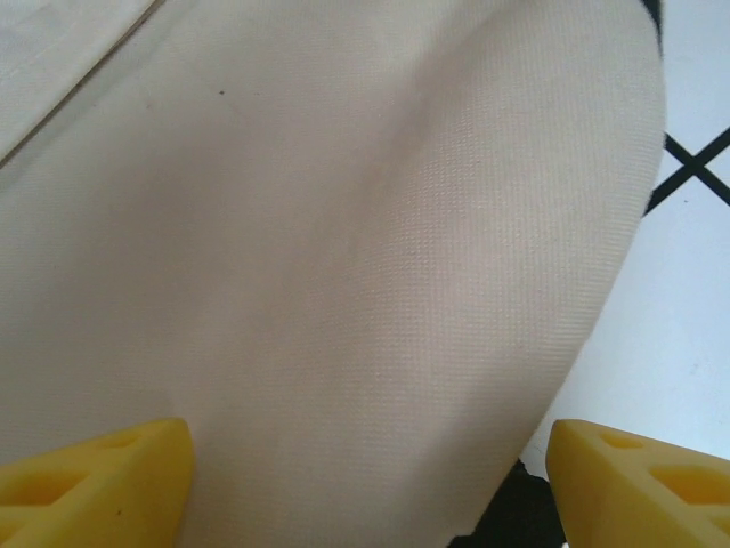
Input: Is it the surface at [671, 474] or the surface at [339, 109] that's farther from the camera?
Output: surface at [339, 109]
Input: Estimate the camera's range to the surface at [384, 407]. I need it in inches. Leave out the unit.
Output: 3.4
Input: Along the viewing direction, how far away is the surface at [124, 251]? I need it in inches. Leave out the unit.
Output: 4.8
